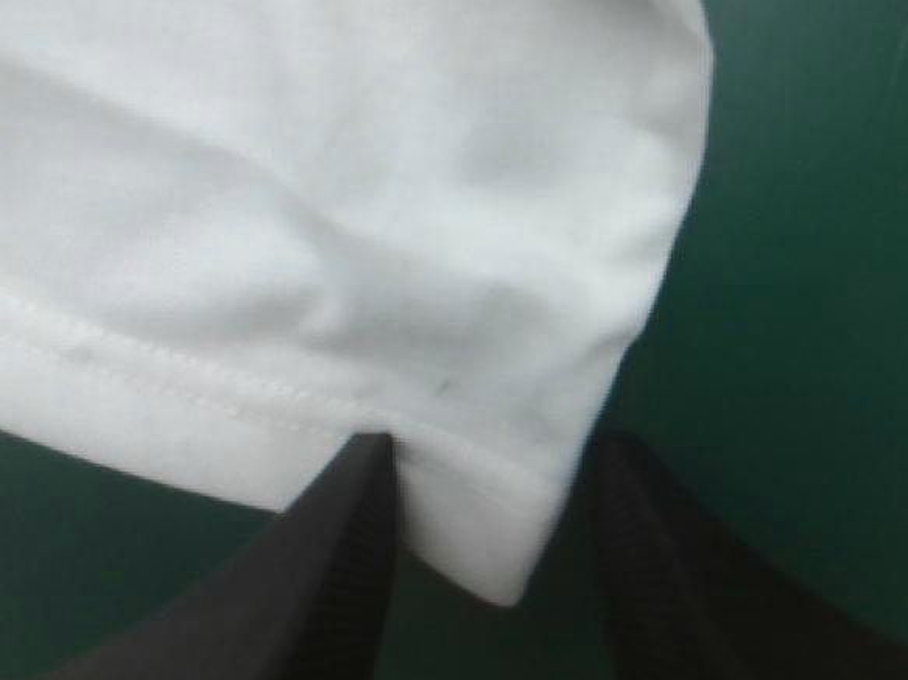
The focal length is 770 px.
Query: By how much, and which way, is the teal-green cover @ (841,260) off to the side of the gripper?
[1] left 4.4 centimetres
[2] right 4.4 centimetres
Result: 2
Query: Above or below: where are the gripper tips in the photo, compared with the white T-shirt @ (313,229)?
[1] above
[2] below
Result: 2
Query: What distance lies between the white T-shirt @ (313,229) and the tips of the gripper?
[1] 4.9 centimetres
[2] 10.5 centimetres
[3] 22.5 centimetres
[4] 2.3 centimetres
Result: 1
